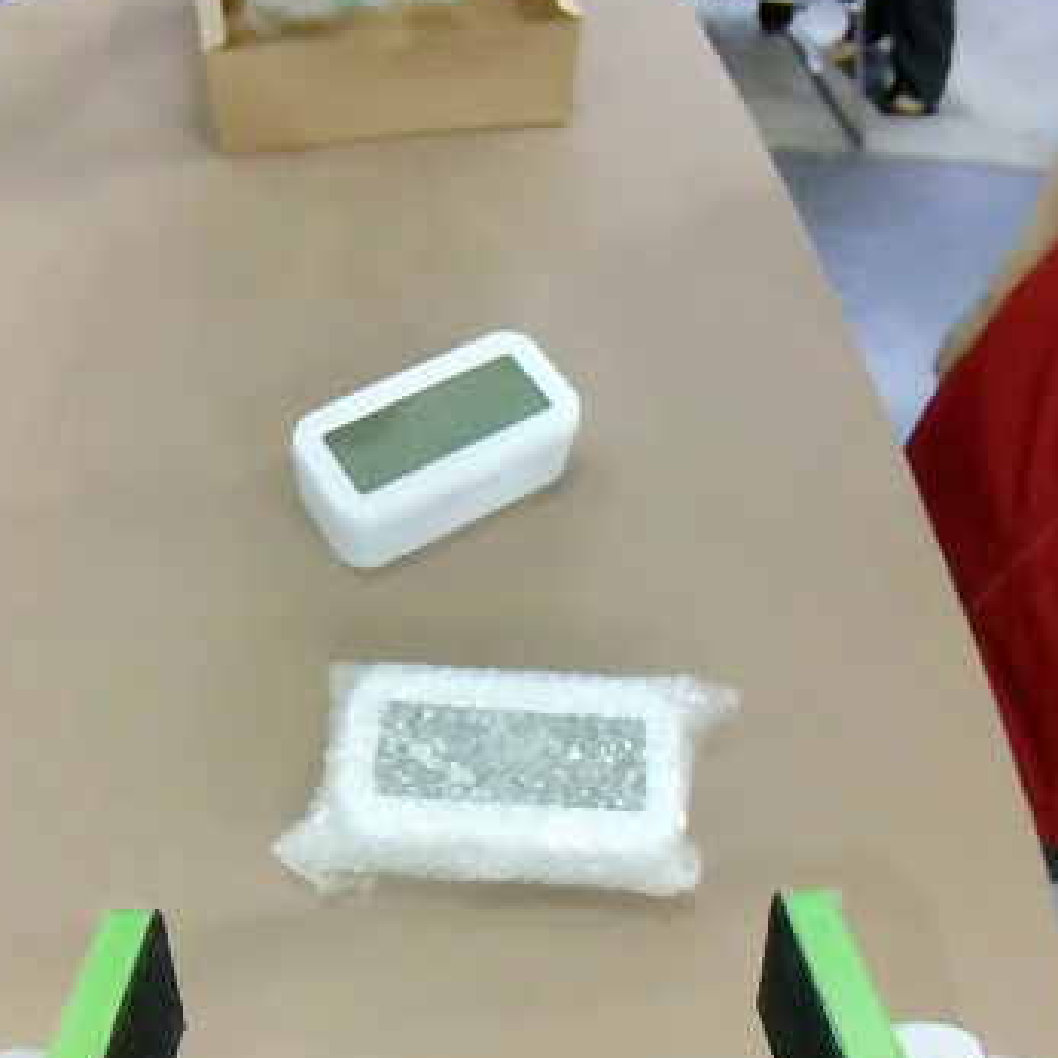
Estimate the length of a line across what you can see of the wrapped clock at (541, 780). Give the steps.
Physical size: about 14.5 cm
Endpoints: (326, 776), (691, 783)
Size in pixels = sqrt((691 - 326)^2 + (783 - 776)^2) = 365 px
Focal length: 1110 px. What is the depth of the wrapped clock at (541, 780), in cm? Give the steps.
Depth = focal length * physical size / size in pixels = 1110 * 14.5 / 365 = 44.1 cm
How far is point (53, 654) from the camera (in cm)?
51.2
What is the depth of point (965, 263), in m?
1.995
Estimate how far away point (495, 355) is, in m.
0.551
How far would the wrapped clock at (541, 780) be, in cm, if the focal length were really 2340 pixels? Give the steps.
Depth = focal length * physical size / size in pixels = 2340 * 14.5 / 365 = 93.0 cm
